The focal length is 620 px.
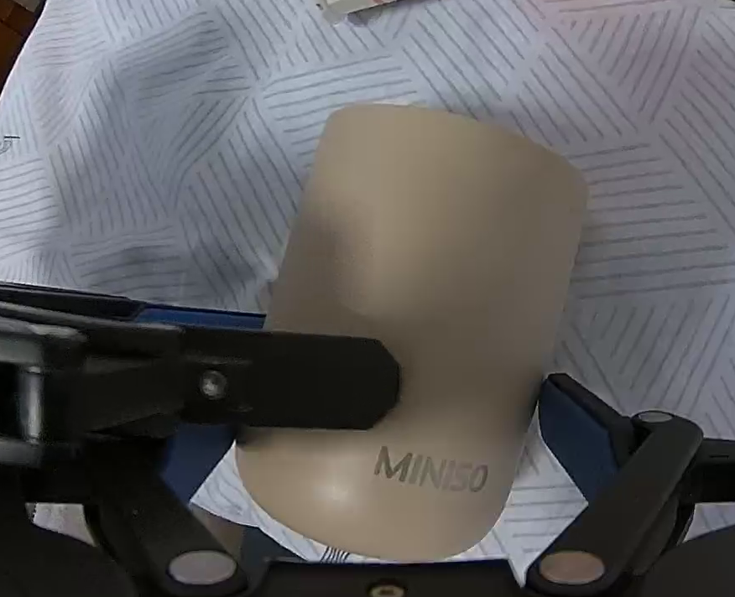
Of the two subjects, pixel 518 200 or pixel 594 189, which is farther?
pixel 594 189

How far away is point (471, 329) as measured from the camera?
0.125 m

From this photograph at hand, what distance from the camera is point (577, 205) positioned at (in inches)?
5.38

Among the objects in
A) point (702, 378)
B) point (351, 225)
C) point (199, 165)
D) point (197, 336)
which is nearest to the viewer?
point (197, 336)

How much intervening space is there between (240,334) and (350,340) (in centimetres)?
2.1

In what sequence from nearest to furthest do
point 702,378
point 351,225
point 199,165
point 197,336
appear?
point 197,336 < point 351,225 < point 702,378 < point 199,165

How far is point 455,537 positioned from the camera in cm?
12.9

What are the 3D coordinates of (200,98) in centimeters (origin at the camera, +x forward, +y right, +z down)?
(25.5, -7.3, -8.6)

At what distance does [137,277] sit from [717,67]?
0.240 metres

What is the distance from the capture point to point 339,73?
0.767 ft

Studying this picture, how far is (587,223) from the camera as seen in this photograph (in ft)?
0.635

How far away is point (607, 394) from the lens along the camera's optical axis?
0.185 metres

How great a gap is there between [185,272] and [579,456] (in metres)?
0.176

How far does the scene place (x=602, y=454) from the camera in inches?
4.05

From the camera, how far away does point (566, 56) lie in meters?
0.204

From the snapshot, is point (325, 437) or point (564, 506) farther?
point (564, 506)

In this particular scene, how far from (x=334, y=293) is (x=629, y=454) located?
0.066 metres

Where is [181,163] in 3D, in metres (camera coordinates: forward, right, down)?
(0.252, -0.079, -0.056)

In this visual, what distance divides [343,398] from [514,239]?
47mm

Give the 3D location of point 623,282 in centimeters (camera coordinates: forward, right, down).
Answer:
(18.7, 8.1, -0.4)

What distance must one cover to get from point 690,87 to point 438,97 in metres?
0.092

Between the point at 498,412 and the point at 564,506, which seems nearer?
the point at 498,412

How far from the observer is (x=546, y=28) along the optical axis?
0.680ft
